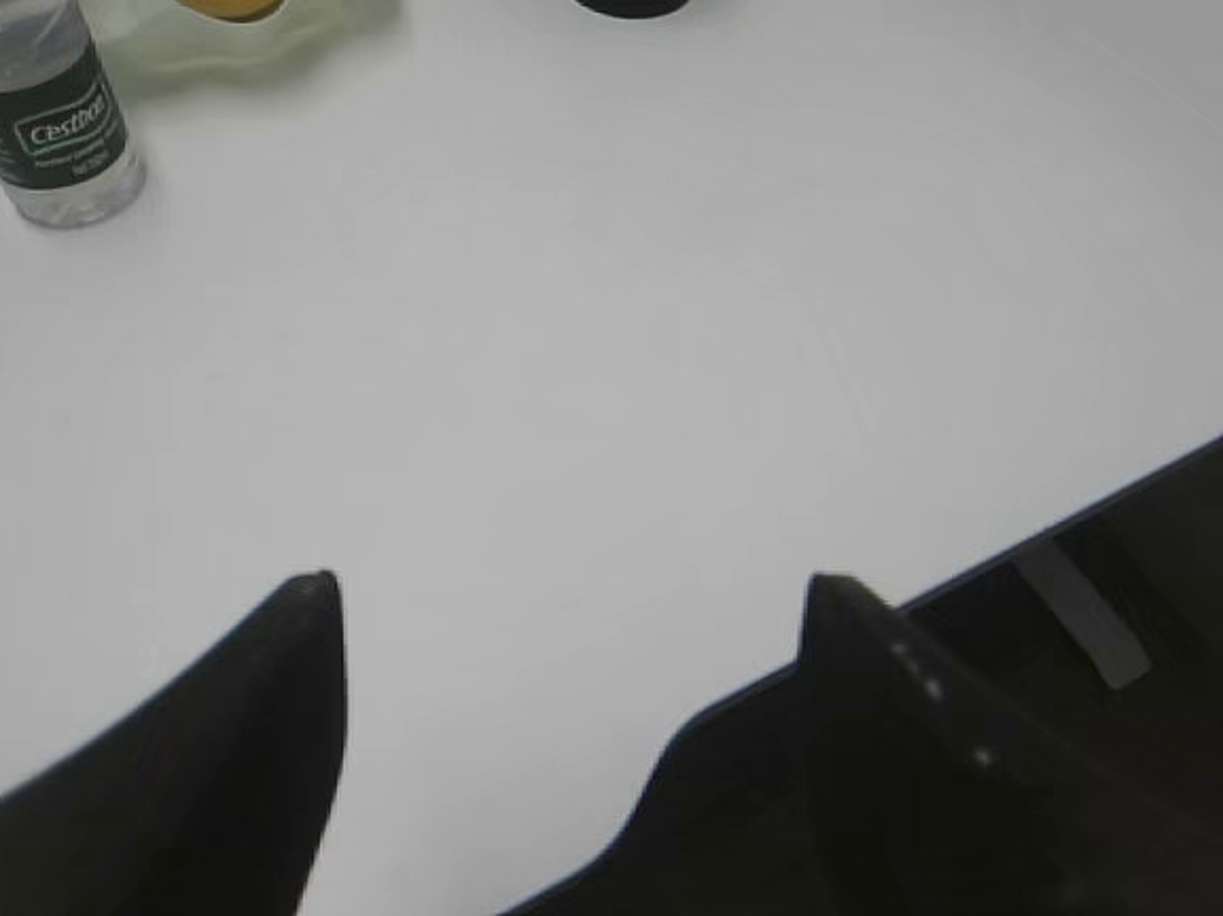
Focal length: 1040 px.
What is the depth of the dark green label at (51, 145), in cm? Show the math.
Physical size ≈ 4.3 cm
Opposite edges: (33, 88), (65, 185)
Apparent size = √((65 − 33)² + (185 − 88)²) = 102 px
Depth = focal length × physical size / apparent size = 1040 × 4.3 / 102 = 43.8 cm
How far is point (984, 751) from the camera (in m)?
0.081
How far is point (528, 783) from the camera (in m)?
0.327
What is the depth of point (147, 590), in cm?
36.1
